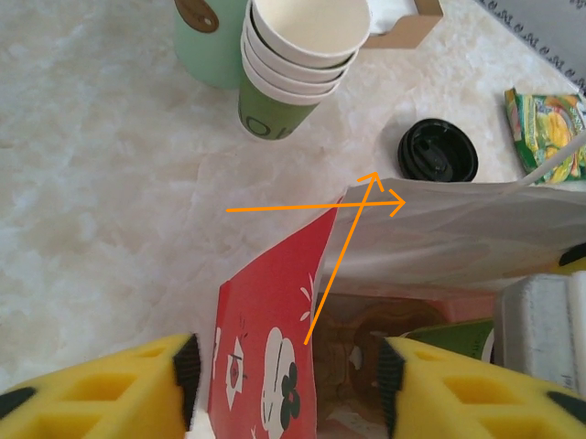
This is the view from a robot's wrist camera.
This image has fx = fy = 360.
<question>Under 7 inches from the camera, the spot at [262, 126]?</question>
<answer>nope</answer>
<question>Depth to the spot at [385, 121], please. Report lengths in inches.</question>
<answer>17.2 inches</answer>
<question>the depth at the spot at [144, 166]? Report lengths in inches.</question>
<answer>13.6 inches</answer>
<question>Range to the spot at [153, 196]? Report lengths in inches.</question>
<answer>13.4 inches</answer>
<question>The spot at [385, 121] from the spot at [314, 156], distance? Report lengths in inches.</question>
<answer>4.3 inches</answer>
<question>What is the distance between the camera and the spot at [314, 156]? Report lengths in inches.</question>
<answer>15.7 inches</answer>
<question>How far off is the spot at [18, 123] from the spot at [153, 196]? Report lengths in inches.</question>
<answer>5.3 inches</answer>
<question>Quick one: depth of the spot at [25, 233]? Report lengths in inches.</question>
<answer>11.9 inches</answer>
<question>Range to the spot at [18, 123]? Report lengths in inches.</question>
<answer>12.8 inches</answer>
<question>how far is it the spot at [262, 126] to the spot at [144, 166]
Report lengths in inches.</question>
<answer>4.7 inches</answer>
